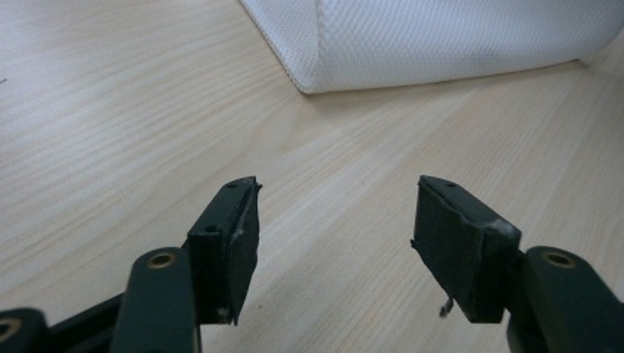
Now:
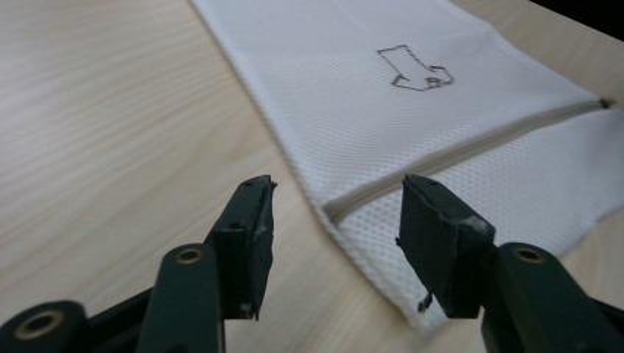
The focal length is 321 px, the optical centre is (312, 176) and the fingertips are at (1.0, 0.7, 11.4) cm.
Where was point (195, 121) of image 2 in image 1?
[248, 112]
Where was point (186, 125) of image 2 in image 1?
[239, 116]
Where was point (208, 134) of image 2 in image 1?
[261, 125]
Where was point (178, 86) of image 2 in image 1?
[231, 79]
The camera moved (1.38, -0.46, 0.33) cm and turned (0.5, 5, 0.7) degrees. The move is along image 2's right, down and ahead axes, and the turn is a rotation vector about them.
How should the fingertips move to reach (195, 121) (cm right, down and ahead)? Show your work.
In image 1: (248, 112)
Lens distortion: small
With the camera's turn undone = (248, 112) rotated by (-0.5, -5, -0.7) degrees = (218, 115)
Parallax in x = 218 - 195 = 23 px
Pixels from centre = 218 - 312 = -94 px
Depth = (focal length * move right - pixels from centre * move ahead) / parallax = (321 * 1.38 - (-94) * 0.33) / 23 = (442.98 - (-31.02)) / 23 = 474 / 23 = 20.6 cm
Right of the camera = (x - centre x) * depth / focal length = (195 - 312) * 20.6 / 321 = -7.5 cm
Down from the camera = (y - centre y) * depth / focal length = (121 - 176) * 20.6 / 321 = -3.5 cm
From the fingertips = (right, down, depth) - fingertips = (-7.5, -3.5, 20.6) - (1.0, 0.7, 11.4) = (-8.5, -4.2, 9.2) cm
Between the fingers? no
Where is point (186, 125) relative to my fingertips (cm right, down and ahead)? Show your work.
In image 1: (239, 116)
Lens distortion: small, but the shift is too small to rely on once the turn is undone
Estimated depth: about 20.0 cm
Right of the camera = (x - centre x) * depth / focal length = (186 - 312) * 20.0 / 321 = -7.9 cm
Down from the camera = (y - centre y) * depth / focal length = (125 - 176) * 20.0 / 321 = -3.2 cm
From the fingertips = (right, down, depth) - fingertips = (-7.9, -3.2, 20.0) - (1.0, 0.7, 11.4) = (-8.9, -3.9, 8.6) cm
Between the fingers? no
